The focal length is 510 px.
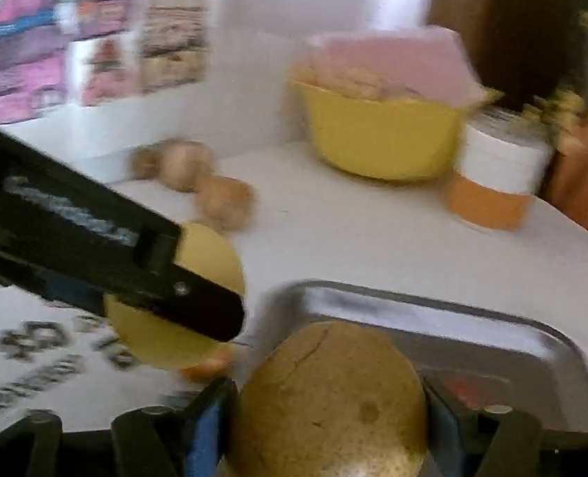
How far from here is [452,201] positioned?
487mm

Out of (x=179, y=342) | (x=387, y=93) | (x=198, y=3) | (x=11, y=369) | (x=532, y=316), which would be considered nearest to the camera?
(x=179, y=342)

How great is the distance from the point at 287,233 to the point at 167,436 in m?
0.334

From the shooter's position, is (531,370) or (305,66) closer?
(531,370)

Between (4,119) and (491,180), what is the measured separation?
1.356ft

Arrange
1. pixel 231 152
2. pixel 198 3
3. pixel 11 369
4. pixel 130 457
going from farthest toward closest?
1. pixel 231 152
2. pixel 198 3
3. pixel 11 369
4. pixel 130 457

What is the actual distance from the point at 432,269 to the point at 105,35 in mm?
320

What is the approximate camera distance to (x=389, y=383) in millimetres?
113

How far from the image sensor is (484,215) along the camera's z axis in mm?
464

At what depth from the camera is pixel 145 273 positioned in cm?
11.4

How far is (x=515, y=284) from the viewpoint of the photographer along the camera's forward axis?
39.1 centimetres

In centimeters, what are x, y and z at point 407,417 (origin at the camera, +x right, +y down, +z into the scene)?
(2.5, 4.0, 11.0)

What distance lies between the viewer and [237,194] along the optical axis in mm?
394

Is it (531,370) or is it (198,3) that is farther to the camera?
(198,3)

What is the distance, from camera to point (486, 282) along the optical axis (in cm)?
39.1

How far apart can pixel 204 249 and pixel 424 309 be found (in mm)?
182

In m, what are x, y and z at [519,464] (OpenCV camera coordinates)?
(0.035, 0.035, 0.070)

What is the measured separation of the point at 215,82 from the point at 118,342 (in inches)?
12.00

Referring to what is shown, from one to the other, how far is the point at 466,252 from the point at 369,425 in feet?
1.149

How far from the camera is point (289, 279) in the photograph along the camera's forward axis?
1.183 ft

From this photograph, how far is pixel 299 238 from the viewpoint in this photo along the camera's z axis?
416mm

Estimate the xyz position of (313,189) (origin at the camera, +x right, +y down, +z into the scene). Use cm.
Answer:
(1.8, -4.8, 50.6)

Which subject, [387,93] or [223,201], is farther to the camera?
[387,93]
